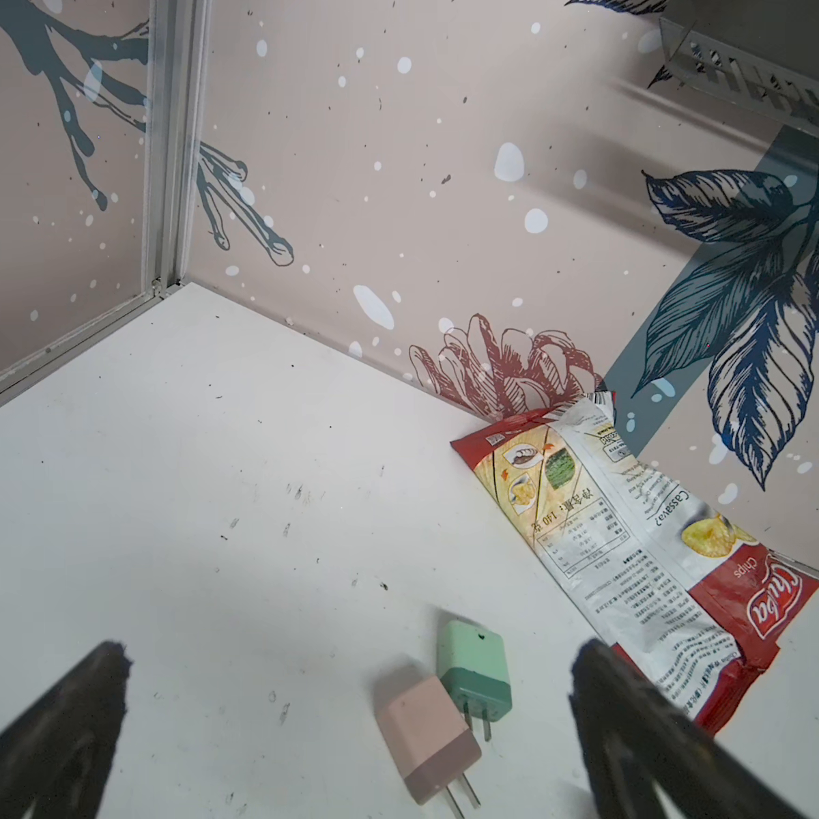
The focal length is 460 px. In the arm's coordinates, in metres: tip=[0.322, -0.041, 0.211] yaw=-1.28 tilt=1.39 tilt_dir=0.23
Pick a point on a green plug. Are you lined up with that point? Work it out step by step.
Green plug: at (469, 650)
Going straight down, the gripper lands: below the picture
Gap right in the picture ≈ 0.145 m
Gap up in the picture ≈ 0.102 m
Picture right, in the arm's axes = (cos(yaw), sin(yaw)) = (cos(-1.28), sin(-1.28)) = (0.287, -0.958)
Picture up, in the arm's axes = (-sin(yaw), cos(yaw)) = (0.958, 0.287)
Move = gap right × picture right + gap up × picture up = 0.145 × (0.287, -0.958) + 0.102 × (0.958, 0.287) = (0.139, -0.110) m
New position = tip + move = (0.322, -0.041) + (0.139, -0.110) = (0.461, -0.151) m
Length of the move = √(0.139² + (-0.110)²) = 0.177 m
Lined up (within 0.02 m)? 0.177 ≥ 0.02, so no
